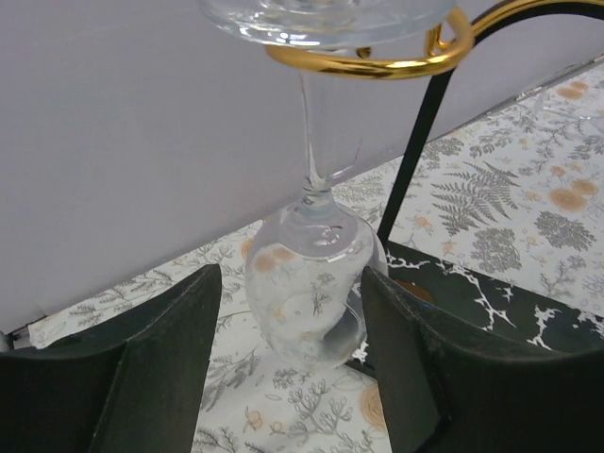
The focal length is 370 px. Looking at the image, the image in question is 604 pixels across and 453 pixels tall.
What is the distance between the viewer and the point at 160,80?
294mm

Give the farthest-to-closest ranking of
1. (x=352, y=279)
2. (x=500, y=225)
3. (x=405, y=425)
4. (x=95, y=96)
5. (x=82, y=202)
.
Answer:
(x=500, y=225) → (x=82, y=202) → (x=95, y=96) → (x=352, y=279) → (x=405, y=425)

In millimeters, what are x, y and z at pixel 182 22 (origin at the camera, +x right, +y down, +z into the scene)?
(-85, -157, 277)

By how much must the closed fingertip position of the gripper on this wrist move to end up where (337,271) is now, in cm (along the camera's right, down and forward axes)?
(2.1, 0.1, 2.0)

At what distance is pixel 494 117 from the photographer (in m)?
0.58

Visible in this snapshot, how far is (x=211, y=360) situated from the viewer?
1.095 ft

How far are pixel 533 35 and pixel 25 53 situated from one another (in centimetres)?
65.5

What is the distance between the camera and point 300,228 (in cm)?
16.3

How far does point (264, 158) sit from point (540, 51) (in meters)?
0.52

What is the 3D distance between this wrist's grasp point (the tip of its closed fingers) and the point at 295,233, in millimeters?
22

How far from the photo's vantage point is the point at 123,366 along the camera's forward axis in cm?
6.4

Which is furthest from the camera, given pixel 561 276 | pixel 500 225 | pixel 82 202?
pixel 500 225

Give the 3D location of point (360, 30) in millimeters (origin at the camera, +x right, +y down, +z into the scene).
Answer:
(16, -48, 88)

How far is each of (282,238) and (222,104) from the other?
0.22 metres

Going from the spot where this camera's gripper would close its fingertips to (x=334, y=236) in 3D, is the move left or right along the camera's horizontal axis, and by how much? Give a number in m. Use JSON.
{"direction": "right", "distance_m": 0.019}

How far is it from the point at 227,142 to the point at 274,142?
56 mm

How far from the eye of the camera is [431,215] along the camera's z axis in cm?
44.5

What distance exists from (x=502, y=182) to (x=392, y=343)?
0.46 m

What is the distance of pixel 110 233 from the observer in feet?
1.16

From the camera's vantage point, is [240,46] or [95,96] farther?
[240,46]

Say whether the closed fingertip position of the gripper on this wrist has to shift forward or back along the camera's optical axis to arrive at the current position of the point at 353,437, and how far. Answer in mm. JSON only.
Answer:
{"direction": "forward", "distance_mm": 140}

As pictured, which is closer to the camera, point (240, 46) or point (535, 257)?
point (240, 46)

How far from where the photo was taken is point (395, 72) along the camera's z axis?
0.09m

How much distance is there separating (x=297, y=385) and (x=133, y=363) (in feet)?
0.90

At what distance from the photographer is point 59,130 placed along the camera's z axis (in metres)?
0.28

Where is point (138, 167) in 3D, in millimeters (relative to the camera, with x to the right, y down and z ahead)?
(-139, -56, 329)
